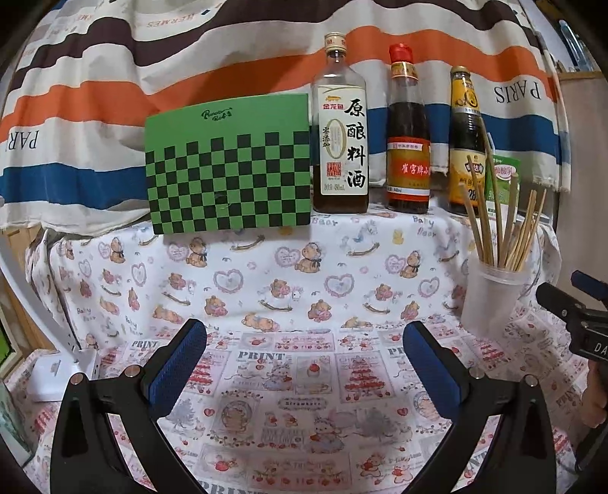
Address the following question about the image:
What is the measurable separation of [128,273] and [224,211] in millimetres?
182

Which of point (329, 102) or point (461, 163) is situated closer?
point (329, 102)

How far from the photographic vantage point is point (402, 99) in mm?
243

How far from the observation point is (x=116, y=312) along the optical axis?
27.7 centimetres

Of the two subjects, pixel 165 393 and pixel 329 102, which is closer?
pixel 165 393

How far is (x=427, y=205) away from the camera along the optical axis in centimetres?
28.6

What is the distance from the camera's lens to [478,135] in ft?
0.776

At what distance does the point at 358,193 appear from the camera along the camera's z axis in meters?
0.274

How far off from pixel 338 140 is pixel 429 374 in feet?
0.830

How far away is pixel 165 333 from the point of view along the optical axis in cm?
27.4

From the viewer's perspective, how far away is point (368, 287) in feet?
0.934

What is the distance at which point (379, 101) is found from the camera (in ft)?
0.852

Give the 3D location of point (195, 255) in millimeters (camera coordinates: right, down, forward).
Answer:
(-126, 2, 255)

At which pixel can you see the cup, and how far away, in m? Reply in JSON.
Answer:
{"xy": [494, 300], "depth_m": 0.216}

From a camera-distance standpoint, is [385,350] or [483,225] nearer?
[483,225]

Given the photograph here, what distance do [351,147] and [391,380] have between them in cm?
26.4

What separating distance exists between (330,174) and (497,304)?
271 millimetres

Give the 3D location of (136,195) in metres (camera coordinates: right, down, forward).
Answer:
(-0.243, -0.085, 0.271)
